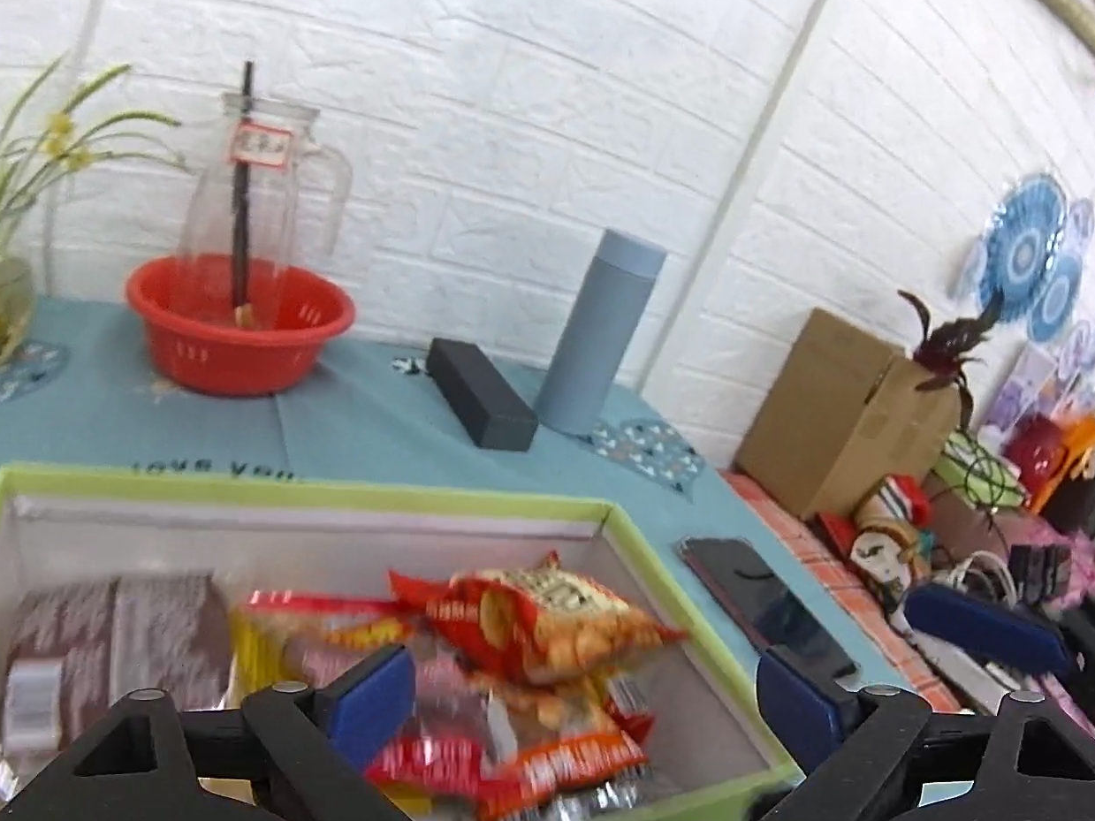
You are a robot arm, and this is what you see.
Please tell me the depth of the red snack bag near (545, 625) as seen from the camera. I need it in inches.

8.9 inches

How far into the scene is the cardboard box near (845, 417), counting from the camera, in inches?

31.1 inches

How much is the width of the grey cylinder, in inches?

2.2 inches

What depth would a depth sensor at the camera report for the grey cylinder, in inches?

21.3 inches

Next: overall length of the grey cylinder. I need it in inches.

7.3 inches

